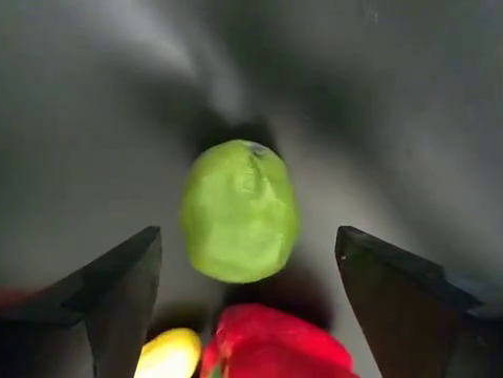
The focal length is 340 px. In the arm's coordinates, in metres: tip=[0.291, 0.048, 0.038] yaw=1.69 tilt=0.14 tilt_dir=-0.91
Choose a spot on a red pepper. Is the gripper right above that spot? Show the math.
Red pepper: at (280, 341)
Where the gripper would land: (258, 243)
Offset right in the image: about 0.012 m
Offset up in the image: about -0.060 m
Image right, in the arm's axes = (cos(yaw), sin(yaw)) = (cos(1.69), sin(1.69)) = (-0.119, 0.993)
Image up, in the arm's axes = (-sin(yaw), cos(yaw)) = (-0.993, -0.119)
Move = offset right * image right + offset up * image up = 0.012 * (-0.119, 0.993) + (-0.060) * (-0.993, -0.119) = (0.058, 0.019) m
Goal = tip + move = (0.291, 0.048) + (0.058, 0.019) = (0.349, 0.067) m
Distance to move = sqrt(0.058^2 + 0.019^2) = 0.061 m
Lined up (within 0.02 m)? 0.061 >= 0.02, so no
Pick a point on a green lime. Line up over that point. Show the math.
Green lime: at (240, 211)
Where the gripper would land: (258, 243)
Offset right in the image: about -0.006 m
Offset up in the image: about 0.011 m
Image right, in the arm's axes = (cos(yaw), sin(yaw)) = (cos(1.69), sin(1.69)) = (-0.119, 0.993)
Image up, in the arm's axes = (-sin(yaw), cos(yaw)) = (-0.993, -0.119)
Move = offset right * image right + offset up * image up = -0.006 * (-0.119, 0.993) + 0.011 * (-0.993, -0.119) = (-0.010, -0.007) m
Goal = tip + move = (0.291, 0.048) + (-0.010, -0.007) = (0.281, 0.041) m
Distance to move = sqrt((-0.010)^2 + (-0.007)^2) = 0.012 m
Already lined up (within 0.02 m)? 0.012 < 0.02, so yes
